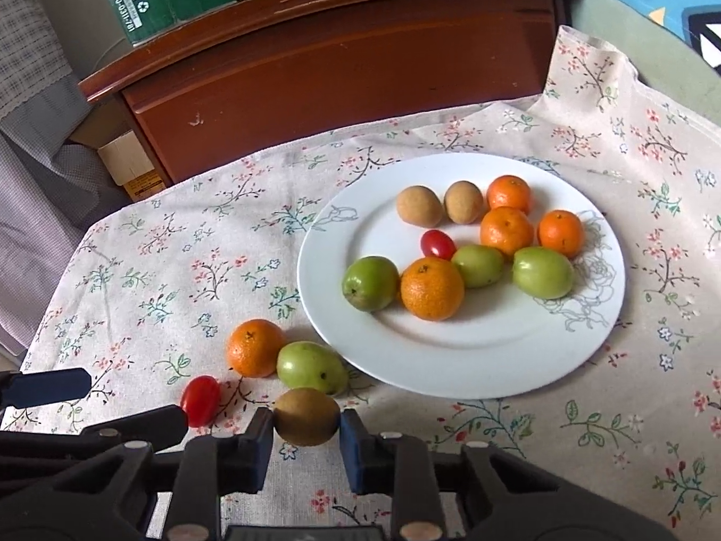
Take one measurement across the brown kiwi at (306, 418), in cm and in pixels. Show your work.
Physical span ~ 2.2 cm
Edges: (306, 387), (306, 446)
Apparent span = 446 - 387 = 59 px
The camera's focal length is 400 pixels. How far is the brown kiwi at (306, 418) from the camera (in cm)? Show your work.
Distance = focal length * physical span / apparent span = 400 * 2.2 / 59 = 14.9 cm
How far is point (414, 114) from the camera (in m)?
0.337
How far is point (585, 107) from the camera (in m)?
0.253
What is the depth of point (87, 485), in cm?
7.3
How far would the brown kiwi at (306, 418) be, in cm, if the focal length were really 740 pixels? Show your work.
Distance = focal length * physical span / apparent span = 740 * 2.2 / 59 = 27.6 cm
